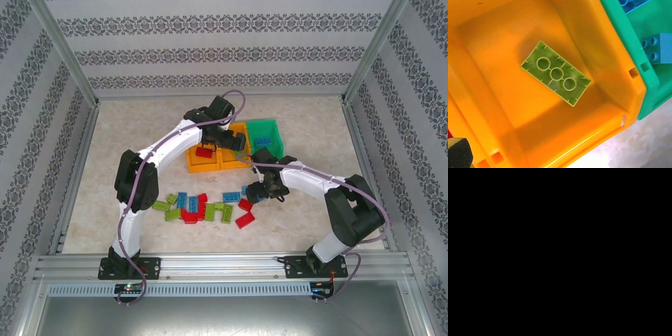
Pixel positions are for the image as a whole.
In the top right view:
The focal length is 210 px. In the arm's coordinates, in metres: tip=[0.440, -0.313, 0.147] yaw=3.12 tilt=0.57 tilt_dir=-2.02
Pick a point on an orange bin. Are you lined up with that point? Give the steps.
Orange bin: pixel (484, 9)
Going straight down, the gripper lands at: (540, 113)
Error right in the image ≈ -0.055 m
Error up in the image ≈ 0.101 m
Image right, in the arm's axes = (cos(yaw), sin(yaw)) = (cos(3.12), sin(3.12)) = (-1.000, 0.022)
Image up, in the arm's axes = (-sin(yaw), cos(yaw)) = (-0.022, -1.000)
Move = error right * image right + error up * image up = -0.055 * (-1.000, 0.022) + 0.101 * (-0.022, -1.000) = (0.053, -0.102) m
Target = tip + move = (0.440, -0.313) + (0.053, -0.102) = (0.493, -0.415) m
Length of the move = sqrt(0.053^2 + (-0.102)^2) = 0.115 m
Lined up (within 0.02 m)? 0.115 >= 0.02, so no
